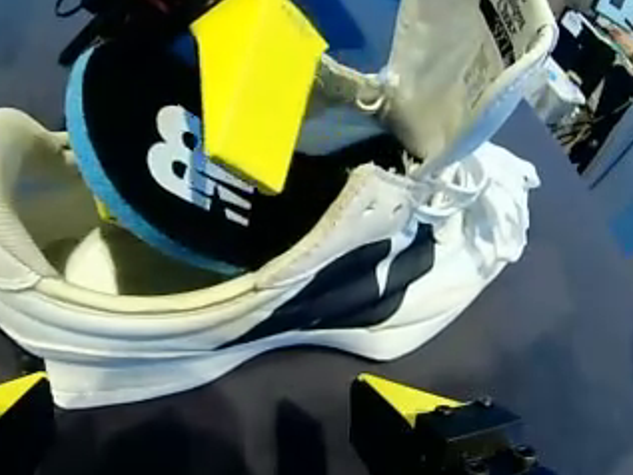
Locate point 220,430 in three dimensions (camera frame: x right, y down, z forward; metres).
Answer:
(-0.038, 0.086, 0.170)

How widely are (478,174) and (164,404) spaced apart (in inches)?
6.31

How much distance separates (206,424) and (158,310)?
0.09m

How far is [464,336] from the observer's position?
236mm

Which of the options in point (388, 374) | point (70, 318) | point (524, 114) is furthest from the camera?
point (524, 114)

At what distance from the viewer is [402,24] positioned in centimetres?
13.8

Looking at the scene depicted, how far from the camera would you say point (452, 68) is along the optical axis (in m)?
0.14

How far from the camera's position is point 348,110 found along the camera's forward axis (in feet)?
0.53

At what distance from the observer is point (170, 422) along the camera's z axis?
0.538 feet

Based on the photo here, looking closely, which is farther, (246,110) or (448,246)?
(448,246)

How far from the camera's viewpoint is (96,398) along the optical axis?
151 mm

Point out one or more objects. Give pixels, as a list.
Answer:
- blue insole (172,160)

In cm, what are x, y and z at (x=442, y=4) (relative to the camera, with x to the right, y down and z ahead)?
(4.8, -7.6, 12.5)

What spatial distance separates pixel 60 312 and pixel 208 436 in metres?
0.10

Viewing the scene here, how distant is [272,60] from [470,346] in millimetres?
207

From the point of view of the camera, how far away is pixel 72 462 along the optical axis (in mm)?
139

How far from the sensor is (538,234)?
1.002 ft
